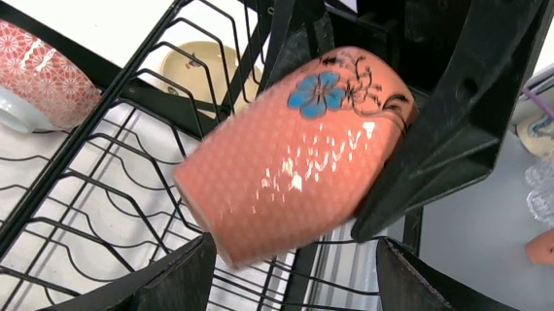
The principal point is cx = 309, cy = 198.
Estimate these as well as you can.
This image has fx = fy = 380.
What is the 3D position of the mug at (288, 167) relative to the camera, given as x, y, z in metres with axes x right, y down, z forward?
-0.009, -0.013, 0.154
